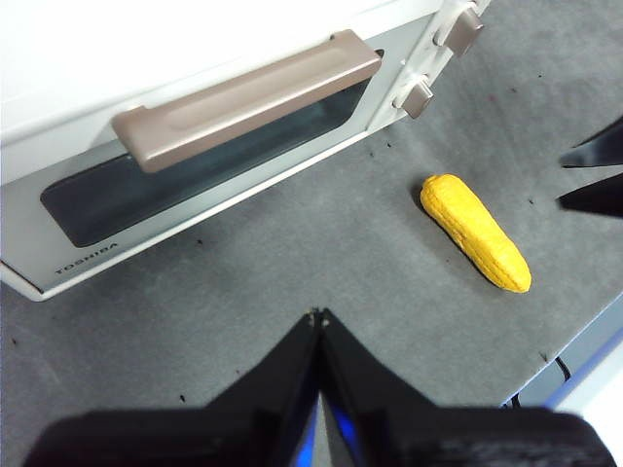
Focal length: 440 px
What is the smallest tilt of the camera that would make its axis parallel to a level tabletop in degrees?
roughly 64 deg
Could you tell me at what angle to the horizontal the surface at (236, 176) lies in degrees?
roughly 87 deg
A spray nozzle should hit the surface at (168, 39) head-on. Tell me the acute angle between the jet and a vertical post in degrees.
roughly 2 deg
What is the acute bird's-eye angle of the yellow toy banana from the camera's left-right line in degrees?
roughly 51 deg
